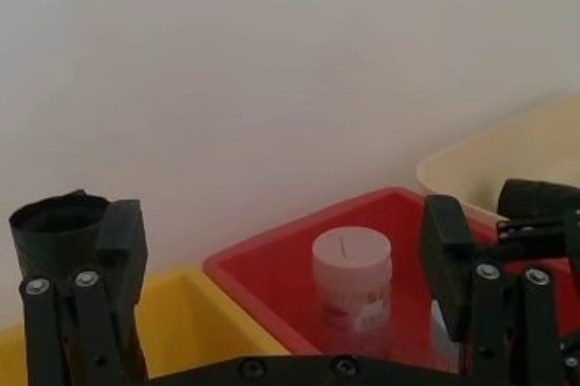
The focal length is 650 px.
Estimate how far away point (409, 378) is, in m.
0.117
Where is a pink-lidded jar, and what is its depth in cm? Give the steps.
Pixel: (352, 254)
Edges: (317, 291), (389, 291)
Span in the image = 389 − 317 = 72 px
Actual span ≈ 4.7 cm
Depth = focal length × actual span ÷ span in the image = 650 × 4.7 ÷ 72 = 42.4 cm
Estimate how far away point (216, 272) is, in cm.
43.4
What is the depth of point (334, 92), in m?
0.521
